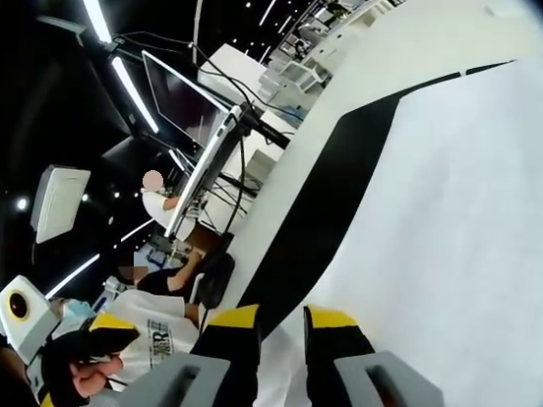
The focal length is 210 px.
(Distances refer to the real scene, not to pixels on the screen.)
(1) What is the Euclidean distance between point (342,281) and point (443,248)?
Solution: The Euclidean distance from point (342,281) to point (443,248) measures 6 cm.
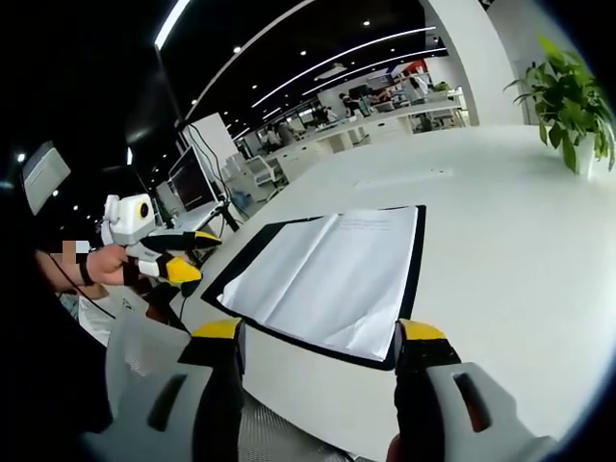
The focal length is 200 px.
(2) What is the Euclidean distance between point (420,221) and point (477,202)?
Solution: The Euclidean distance from point (420,221) to point (477,202) measures 13 cm.
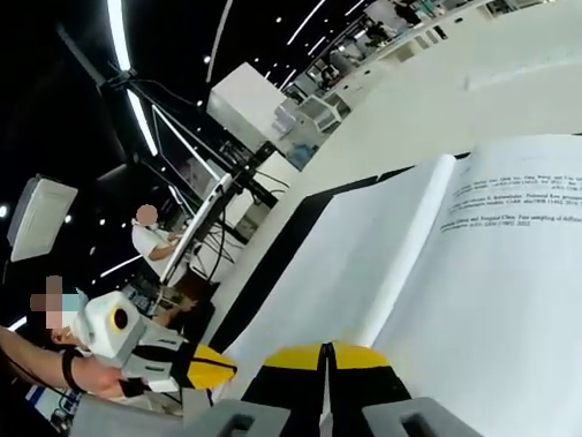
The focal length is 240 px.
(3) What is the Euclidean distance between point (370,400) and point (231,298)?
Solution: The Euclidean distance from point (370,400) to point (231,298) measures 37 cm.
